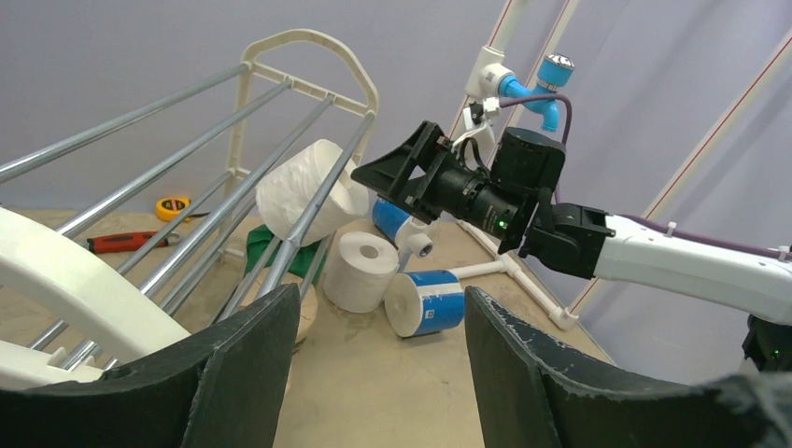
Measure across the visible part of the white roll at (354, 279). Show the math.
True span ≈ 14.1 cm
Edge pixels: (341, 307), (375, 236)
Span in the image = √((375 - 341)² + (307 - 236)²) = 79 px
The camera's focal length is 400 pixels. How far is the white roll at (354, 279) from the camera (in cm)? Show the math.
Depth = focal length × true span / span in the image = 400 × 14.1 / 79 = 71.4 cm
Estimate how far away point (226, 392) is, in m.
0.085
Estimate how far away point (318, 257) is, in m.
0.583
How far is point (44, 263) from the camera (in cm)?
12.4
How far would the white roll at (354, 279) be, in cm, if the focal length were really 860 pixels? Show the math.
Depth = focal length × true span / span in the image = 860 × 14.1 / 79 = 153.5 cm
